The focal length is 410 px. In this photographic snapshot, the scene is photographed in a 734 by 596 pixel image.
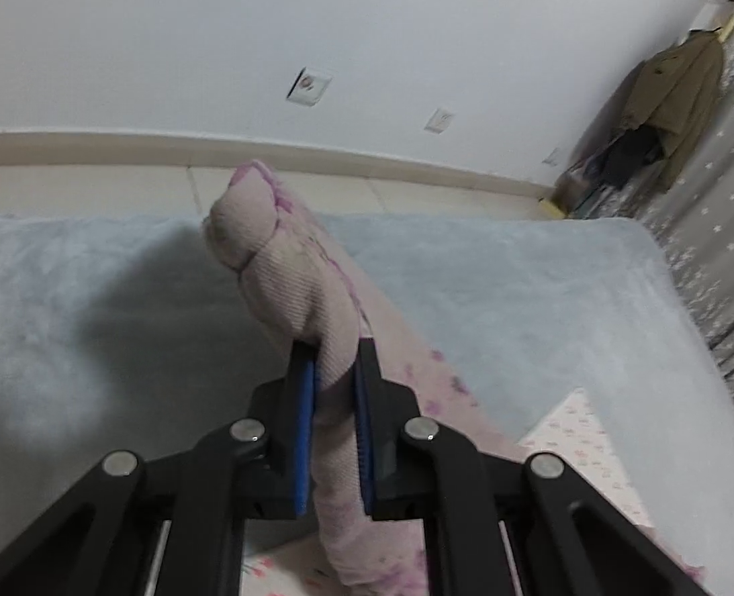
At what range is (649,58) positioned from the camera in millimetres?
1355

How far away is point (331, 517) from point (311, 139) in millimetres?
1109

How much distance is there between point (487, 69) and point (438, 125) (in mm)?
253

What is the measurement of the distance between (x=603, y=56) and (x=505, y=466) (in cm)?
178.4

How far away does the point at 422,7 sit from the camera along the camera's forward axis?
0.858 m

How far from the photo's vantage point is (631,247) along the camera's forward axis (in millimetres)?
1029

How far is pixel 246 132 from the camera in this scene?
0.986 m

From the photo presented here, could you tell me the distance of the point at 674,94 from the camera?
1.325 meters

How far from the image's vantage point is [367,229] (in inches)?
16.41

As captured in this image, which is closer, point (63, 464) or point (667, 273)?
point (63, 464)

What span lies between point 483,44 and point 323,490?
126.2 cm

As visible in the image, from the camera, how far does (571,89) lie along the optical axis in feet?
4.451

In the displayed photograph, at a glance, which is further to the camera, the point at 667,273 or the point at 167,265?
the point at 667,273

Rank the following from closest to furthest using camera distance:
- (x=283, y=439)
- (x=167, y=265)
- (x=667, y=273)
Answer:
(x=283, y=439), (x=167, y=265), (x=667, y=273)

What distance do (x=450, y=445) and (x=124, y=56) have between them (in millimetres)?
948

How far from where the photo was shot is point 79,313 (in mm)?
216

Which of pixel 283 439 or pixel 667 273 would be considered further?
pixel 667 273

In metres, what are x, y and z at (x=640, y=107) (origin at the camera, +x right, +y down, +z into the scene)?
(1.305, -0.833, 1.472)

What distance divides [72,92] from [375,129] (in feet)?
2.792

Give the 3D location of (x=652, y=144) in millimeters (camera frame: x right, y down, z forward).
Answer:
(1400, -683, 1555)

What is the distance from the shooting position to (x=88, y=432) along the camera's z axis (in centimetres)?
18.6

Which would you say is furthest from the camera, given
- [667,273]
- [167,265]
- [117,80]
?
[667,273]

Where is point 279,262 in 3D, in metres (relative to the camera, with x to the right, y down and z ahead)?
(-0.023, -0.009, 0.105)
